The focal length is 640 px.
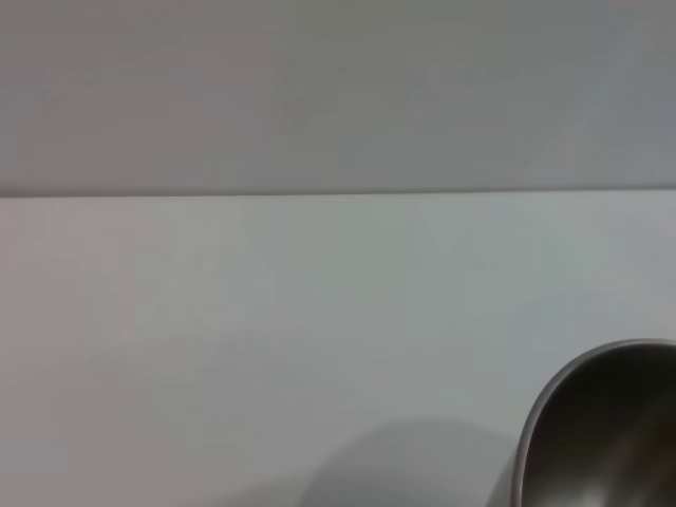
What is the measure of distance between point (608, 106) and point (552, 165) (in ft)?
0.213

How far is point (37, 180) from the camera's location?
1.357 feet

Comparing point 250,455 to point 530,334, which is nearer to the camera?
point 250,455

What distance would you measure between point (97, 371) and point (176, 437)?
0.190ft

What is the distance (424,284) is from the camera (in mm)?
458

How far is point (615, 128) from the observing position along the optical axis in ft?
1.714

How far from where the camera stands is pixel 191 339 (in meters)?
0.383

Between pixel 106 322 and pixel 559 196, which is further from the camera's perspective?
pixel 559 196

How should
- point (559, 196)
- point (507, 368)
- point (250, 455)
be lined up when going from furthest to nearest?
point (559, 196), point (507, 368), point (250, 455)

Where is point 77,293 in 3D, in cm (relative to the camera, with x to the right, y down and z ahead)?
(-15.0, 2.2, 38.3)

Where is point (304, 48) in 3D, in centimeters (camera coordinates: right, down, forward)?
(-1.6, -12.9, 40.0)

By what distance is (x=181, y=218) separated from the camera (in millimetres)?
448

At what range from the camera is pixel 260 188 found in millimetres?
482

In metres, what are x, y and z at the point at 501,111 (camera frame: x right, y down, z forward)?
(0.127, -0.109, 0.484)

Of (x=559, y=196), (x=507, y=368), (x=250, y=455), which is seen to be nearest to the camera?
(x=250, y=455)

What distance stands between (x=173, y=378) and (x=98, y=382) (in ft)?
0.128

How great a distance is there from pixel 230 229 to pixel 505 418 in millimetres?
220

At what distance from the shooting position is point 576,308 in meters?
0.470

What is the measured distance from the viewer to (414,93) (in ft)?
1.479

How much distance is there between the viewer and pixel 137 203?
17.57 inches

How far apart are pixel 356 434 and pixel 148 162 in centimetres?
22.2

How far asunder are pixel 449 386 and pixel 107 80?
0.900 ft

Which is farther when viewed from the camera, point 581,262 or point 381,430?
point 581,262
